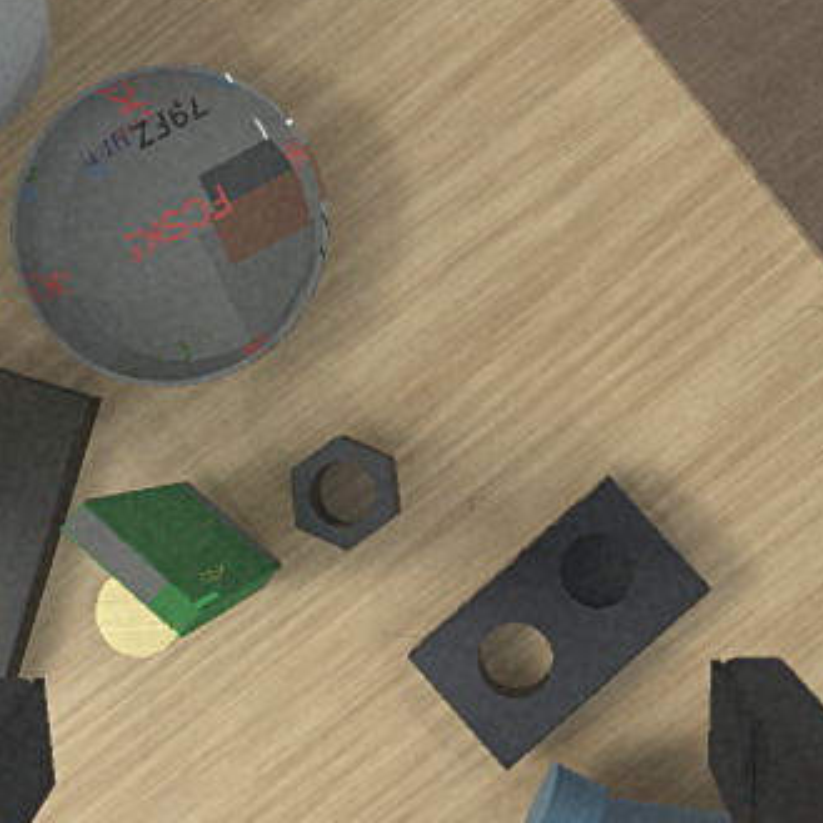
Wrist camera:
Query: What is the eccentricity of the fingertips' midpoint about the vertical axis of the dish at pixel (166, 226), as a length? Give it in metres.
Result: About 0.117 m.
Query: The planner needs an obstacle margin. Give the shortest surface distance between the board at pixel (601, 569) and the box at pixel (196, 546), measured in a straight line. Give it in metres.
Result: About 0.041 m.
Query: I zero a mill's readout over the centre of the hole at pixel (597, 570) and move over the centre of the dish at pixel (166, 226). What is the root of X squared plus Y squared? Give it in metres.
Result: About 0.141 m.
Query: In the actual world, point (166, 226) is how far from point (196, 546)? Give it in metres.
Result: About 0.091 m.
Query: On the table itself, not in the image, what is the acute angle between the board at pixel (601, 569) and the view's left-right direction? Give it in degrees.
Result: About 42 deg.
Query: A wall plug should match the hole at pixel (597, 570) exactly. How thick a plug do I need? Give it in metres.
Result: About 0.019 m.
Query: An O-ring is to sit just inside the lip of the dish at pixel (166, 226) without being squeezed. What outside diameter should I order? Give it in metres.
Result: About 0.081 m.
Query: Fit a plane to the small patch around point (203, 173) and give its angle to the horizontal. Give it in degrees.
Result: About 0 deg.
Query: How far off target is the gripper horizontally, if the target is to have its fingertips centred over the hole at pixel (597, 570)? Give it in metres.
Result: About 0.034 m.
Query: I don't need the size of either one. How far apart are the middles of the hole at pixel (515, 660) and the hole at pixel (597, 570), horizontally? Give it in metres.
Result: About 0.031 m.
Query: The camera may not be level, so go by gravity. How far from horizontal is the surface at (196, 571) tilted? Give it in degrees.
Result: About 90 deg.
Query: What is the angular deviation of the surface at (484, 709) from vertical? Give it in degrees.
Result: About 90 deg.
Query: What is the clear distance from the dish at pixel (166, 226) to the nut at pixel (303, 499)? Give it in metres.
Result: About 0.028 m.
